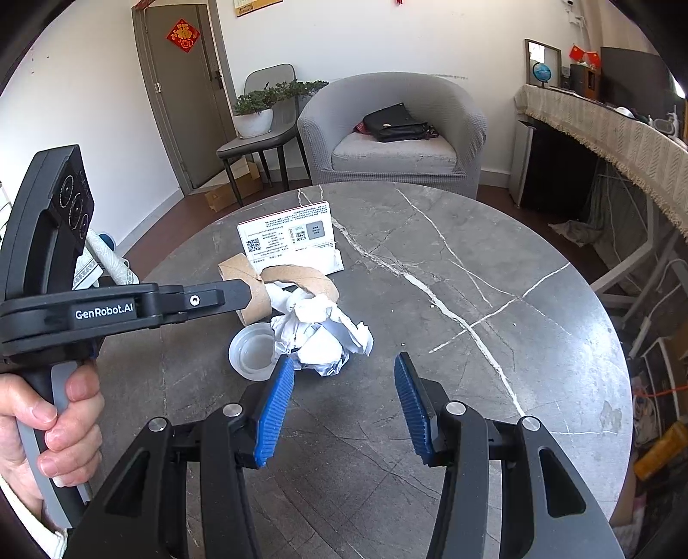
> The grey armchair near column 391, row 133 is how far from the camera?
The depth of the grey armchair near column 391, row 133 is 94.8cm.
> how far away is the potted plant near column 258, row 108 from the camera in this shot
The z-distance from the camera to the potted plant near column 258, row 108 is 97.6cm.
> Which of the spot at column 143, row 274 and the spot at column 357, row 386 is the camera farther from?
Of the two, the spot at column 143, row 274 and the spot at column 357, row 386, the farther is the spot at column 143, row 274.
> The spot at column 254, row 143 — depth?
Looking through the camera, the spot at column 254, row 143 is about 108.3cm away.
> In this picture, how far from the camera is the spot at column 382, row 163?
The spot at column 382, row 163 appears at a camera distance of 88.9cm.
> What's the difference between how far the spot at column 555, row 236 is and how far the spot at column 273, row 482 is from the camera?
The spot at column 555, row 236 is farther from the camera than the spot at column 273, row 482 by 87.8cm.
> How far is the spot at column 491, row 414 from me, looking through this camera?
The distance from the camera to the spot at column 491, row 414 is 11.9cm.
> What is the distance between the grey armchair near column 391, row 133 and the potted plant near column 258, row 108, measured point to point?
Measured point to point, the grey armchair near column 391, row 133 and the potted plant near column 258, row 108 are 63.2cm apart.
